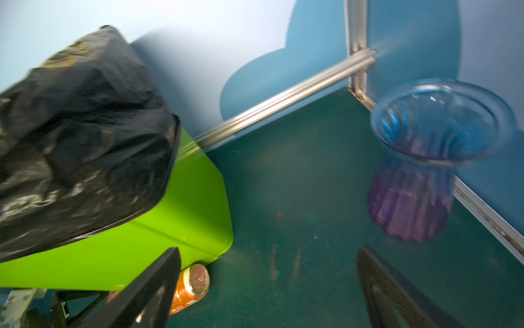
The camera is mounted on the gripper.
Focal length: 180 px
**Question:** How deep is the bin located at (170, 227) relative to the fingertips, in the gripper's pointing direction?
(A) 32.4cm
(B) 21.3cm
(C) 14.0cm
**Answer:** C

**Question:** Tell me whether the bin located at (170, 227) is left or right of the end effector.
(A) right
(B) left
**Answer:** B

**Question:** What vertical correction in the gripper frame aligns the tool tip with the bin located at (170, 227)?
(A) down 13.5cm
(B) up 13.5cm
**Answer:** A

